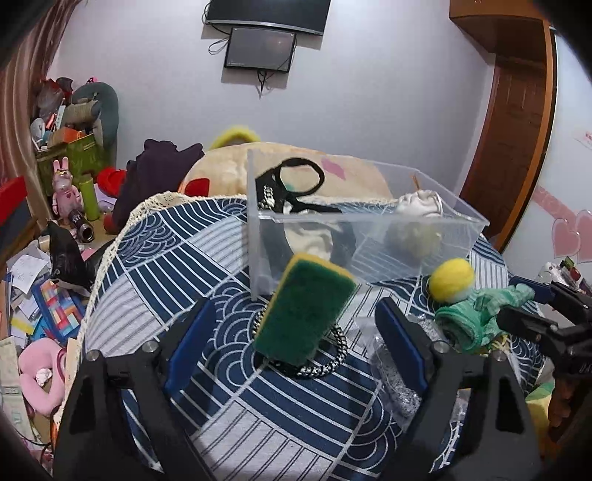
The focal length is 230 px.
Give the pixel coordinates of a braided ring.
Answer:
(328, 366)

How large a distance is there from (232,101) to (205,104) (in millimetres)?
178

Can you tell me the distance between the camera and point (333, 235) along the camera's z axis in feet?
0.495

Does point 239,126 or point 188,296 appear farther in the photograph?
point 239,126

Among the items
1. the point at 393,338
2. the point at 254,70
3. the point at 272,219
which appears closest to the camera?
the point at 393,338

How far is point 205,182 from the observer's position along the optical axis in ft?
1.826

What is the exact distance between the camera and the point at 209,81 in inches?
42.55

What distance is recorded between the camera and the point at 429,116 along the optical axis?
4.712 ft

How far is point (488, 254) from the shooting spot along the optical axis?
0.248m

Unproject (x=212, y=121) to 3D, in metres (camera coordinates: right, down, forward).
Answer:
(-0.536, -0.757, 1.244)

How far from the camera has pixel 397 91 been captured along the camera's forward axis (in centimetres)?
129.8

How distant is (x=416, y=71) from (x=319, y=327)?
6.344 feet

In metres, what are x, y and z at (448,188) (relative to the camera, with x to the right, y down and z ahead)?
(1.559, -0.529, 1.919)

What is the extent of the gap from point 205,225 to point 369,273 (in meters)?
0.181

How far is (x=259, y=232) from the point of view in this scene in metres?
0.135

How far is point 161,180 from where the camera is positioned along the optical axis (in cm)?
54.2

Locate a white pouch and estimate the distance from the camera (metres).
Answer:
(418, 207), 0.215 metres

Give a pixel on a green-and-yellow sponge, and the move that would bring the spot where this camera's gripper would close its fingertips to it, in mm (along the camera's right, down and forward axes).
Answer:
(302, 309), offset (3, 2, -13)

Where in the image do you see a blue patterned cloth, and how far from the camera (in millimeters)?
[178, 259], 195 millimeters

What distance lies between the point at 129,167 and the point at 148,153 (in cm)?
16.0

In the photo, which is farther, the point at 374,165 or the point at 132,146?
the point at 132,146

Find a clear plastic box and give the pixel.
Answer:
(370,237)

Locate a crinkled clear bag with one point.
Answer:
(393, 371)
